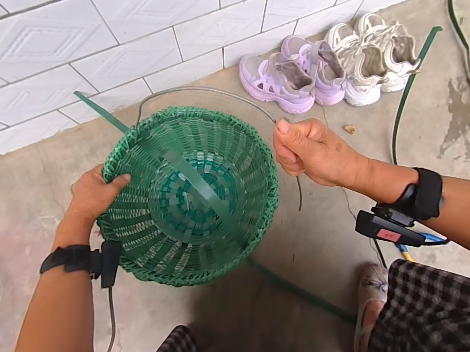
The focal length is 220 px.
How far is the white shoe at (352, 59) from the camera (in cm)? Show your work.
Edge pixels: (344, 23), (371, 104)
Real span parallel to the image plane ≈ 22.9 cm
Apparent span = √((371 − 344)² + (104 − 23)²) = 85 px
Distance = focal length × real span / apparent span = 220 × 22.9 / 85 = 59.3 cm
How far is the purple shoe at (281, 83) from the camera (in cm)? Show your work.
Edge pixels: (239, 63), (314, 96)
Real span parallel to the image plane ≈ 21.0 cm
Apparent span = √((314 − 239)² + (96 − 63)²) = 82 px
Distance = focal length × real span / apparent span = 220 × 21.0 / 82 = 56.3 cm
